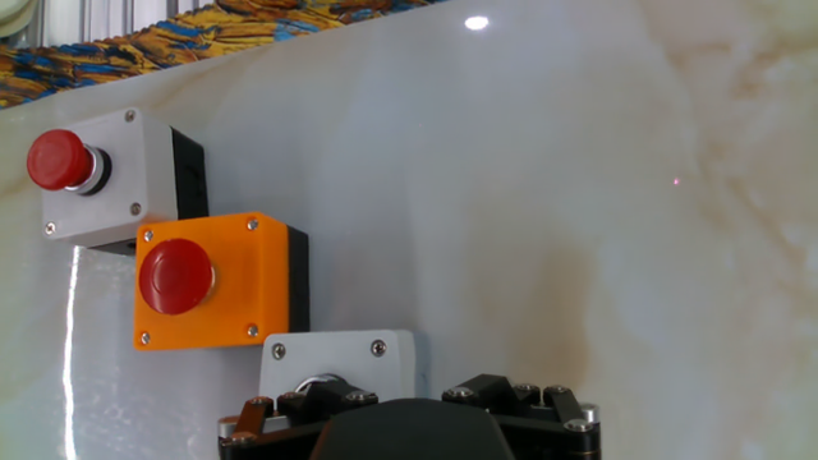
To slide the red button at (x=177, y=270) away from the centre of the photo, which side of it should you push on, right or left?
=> Right.
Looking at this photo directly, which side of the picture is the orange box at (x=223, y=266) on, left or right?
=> Left.
